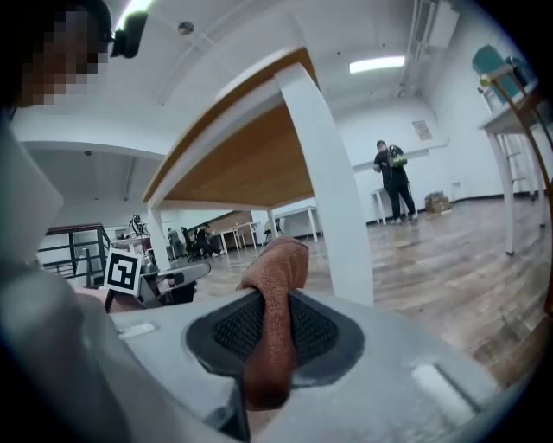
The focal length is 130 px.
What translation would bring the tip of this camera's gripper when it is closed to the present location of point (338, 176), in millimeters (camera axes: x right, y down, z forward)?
(76, -106, 30)

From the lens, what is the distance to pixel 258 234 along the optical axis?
13.166 feet

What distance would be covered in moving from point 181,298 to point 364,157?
3746 millimetres

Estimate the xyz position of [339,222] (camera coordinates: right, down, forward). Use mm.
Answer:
(70, 0, 141)

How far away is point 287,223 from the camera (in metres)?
3.796

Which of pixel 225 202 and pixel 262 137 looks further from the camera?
pixel 225 202

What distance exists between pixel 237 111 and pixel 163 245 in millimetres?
609

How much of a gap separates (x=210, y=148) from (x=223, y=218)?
4.917 m

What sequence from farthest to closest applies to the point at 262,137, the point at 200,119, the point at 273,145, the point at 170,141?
the point at 170,141 > the point at 273,145 > the point at 262,137 > the point at 200,119

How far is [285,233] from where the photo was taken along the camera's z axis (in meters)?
3.851

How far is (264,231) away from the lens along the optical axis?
369.9 cm

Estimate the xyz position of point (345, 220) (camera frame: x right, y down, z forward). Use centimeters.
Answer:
(7.6, -0.3, 13.8)

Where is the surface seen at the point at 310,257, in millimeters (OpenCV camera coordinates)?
(426, 446, 1633)

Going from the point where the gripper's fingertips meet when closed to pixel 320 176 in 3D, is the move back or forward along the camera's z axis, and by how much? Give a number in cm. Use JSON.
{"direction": "forward", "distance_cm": 3.9}

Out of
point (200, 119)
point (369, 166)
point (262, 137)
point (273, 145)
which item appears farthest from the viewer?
point (369, 166)

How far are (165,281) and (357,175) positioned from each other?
3.631 metres

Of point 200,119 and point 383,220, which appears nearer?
point 200,119

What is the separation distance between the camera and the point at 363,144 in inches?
100.99

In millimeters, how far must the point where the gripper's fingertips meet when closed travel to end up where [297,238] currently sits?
3607

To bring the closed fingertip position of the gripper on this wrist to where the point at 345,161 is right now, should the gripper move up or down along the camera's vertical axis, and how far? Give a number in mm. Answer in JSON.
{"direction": "up", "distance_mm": 124}

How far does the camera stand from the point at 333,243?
14.6cm

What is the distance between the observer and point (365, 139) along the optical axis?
251.6cm

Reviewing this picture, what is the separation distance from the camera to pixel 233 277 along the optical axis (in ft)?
4.820

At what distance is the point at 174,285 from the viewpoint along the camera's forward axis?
18.3 centimetres

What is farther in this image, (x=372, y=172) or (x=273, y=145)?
(x=372, y=172)

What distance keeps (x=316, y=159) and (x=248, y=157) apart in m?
0.340

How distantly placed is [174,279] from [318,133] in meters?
0.316
